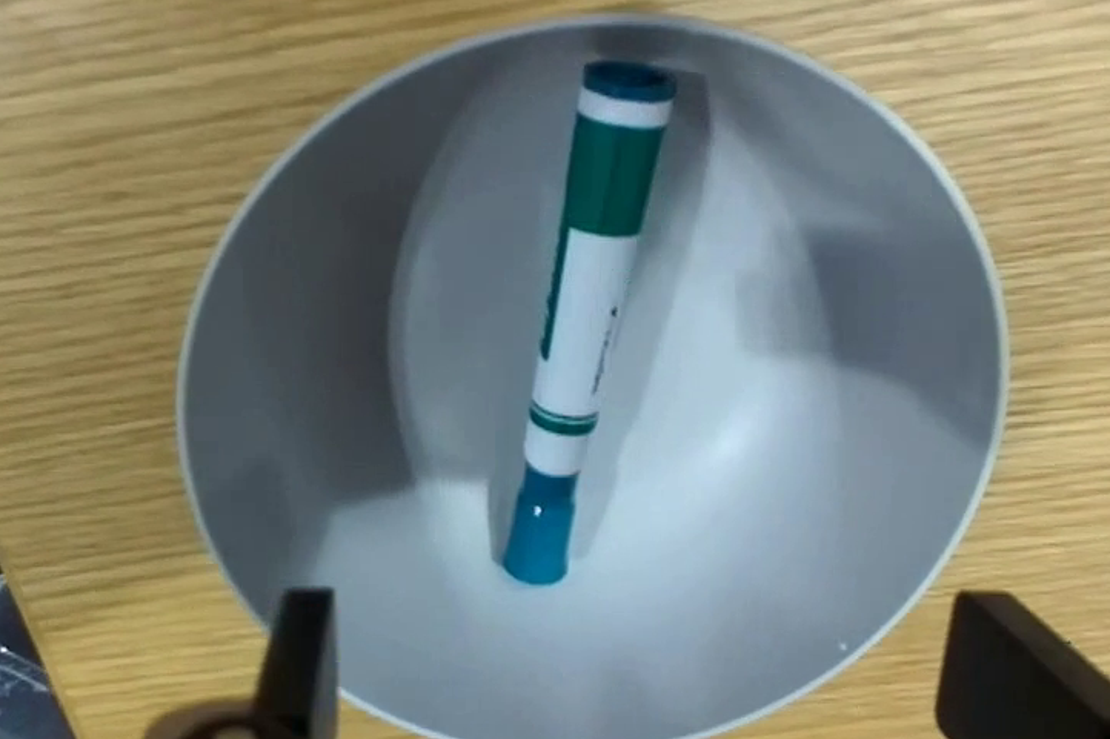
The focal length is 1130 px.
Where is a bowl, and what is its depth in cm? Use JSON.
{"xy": [315, 364], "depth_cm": 27.8}
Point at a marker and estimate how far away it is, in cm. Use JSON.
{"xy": [583, 311], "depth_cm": 25.6}
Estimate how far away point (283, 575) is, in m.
0.27
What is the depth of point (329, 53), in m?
0.26
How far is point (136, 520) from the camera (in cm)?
32.2
